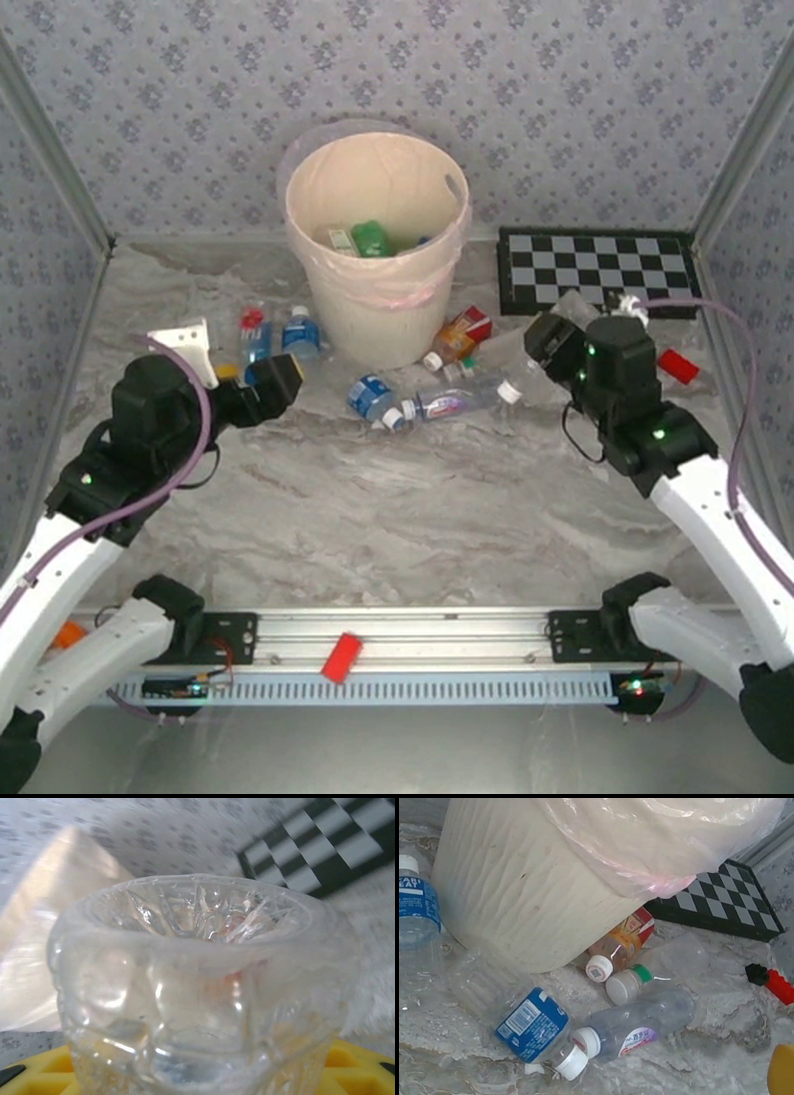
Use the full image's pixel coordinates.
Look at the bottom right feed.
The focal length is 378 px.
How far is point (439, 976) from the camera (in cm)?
33.0
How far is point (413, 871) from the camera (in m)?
0.385
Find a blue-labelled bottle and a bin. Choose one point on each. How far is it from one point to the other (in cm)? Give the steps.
Blue-labelled bottle: pixel (535, 1026), depth ≈ 34.6 cm
Bin: pixel (540, 868), depth ≈ 29.9 cm
Difference in the image plane ≈ 13.8 cm
Depth difference = 34.6 - 29.9 = 4.7 cm
Straight-line distance = √(difference in the image plane² + depth difference²) = √(13.8² + 4.7²) = 14.6 cm
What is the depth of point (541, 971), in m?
0.447
